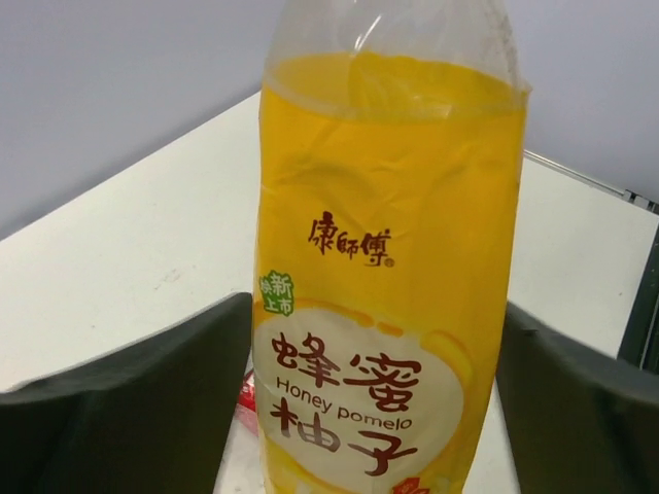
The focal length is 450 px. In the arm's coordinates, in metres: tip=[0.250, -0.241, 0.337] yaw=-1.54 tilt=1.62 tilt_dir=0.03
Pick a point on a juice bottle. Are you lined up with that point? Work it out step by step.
Juice bottle: pixel (391, 128)
Where the gripper would land if it went straight down: below the picture
Gap right in the picture ≈ 0.000 m
Gap up in the picture ≈ -0.016 m (measured parallel to the ground, though from here the point appears above the landing spot)
Picture right, in the arm's axes = (cos(yaw), sin(yaw)) = (cos(-1.54), sin(-1.54)) = (0.031, -1.000)
Picture up, in the arm's axes = (-sin(yaw), cos(yaw)) = (1.000, 0.031)
Move = gap right × picture right + gap up × picture up = 0.000 × (0.031, -1.000) + (-0.016) × (1.000, 0.031) = (-0.016, 0.000) m
Goal = tip + move = (0.250, -0.241) + (-0.016, 0.000) = (0.234, -0.241) m
Length of the move = √((-0.016)² + 0.000²) = 0.016 m
Lined up (within 0.02 m)? 0.016 < 0.02, so yes
